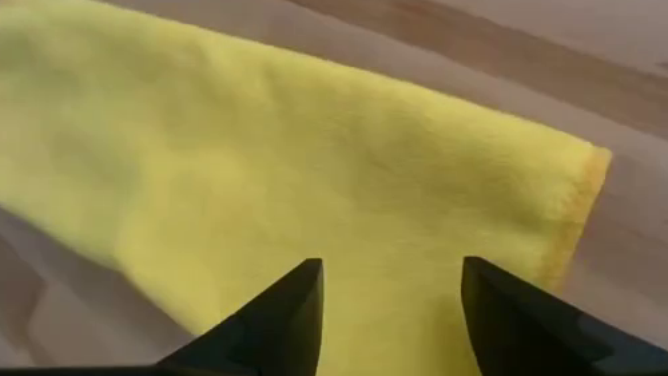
Q: Give me the direct distance from point (513,2) to point (527,121). [cm] Leave out the unit.
A: 4.2
Q: Point (27,133) vs point (381,308): is the first one nearer the camera?
A: Nope
Q: What's the distance from my viewpoint to point (397,76)? [cm] Leave out the unit.
A: 16.3
